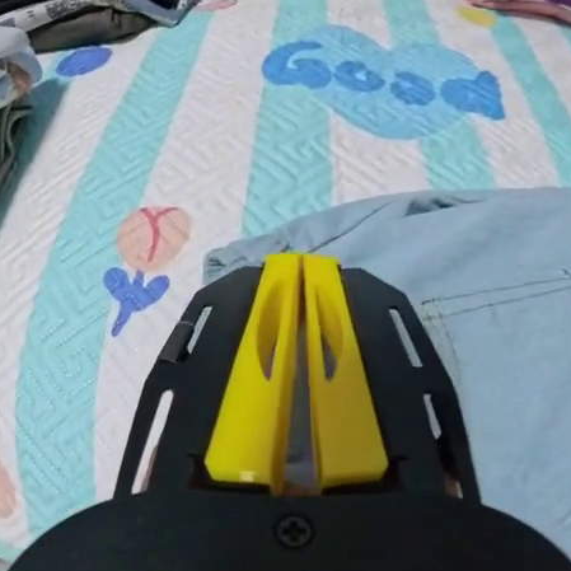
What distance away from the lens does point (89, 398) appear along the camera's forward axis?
0.220 m

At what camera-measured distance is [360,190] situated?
28.4 centimetres

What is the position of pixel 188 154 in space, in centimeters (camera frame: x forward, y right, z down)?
(29.3, -8.6, -11.3)

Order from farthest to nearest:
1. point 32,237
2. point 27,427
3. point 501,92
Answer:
point 501,92 → point 32,237 → point 27,427

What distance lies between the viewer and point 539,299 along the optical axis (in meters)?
0.210

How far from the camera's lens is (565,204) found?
23.8 cm

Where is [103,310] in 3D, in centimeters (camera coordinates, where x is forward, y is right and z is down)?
(23.9, -13.0, 2.0)

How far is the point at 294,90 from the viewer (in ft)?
1.087

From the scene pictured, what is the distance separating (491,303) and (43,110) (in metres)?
0.484

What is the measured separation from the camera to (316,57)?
0.354 m

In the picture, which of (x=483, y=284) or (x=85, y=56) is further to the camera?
(x=85, y=56)

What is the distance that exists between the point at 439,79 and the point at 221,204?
28.9cm

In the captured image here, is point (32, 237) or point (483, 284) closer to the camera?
point (483, 284)

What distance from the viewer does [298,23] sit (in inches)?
15.03

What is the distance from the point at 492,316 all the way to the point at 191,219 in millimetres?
227

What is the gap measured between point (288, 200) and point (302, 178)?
2.6cm

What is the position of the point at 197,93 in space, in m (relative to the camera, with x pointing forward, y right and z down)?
(0.327, -0.092, -0.195)

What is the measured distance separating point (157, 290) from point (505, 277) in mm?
244

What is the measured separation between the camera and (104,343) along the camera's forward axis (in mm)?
231

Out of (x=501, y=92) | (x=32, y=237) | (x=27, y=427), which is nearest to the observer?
(x=27, y=427)

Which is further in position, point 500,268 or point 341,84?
point 341,84

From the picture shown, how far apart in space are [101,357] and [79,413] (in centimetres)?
4.3

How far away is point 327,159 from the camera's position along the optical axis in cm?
29.7
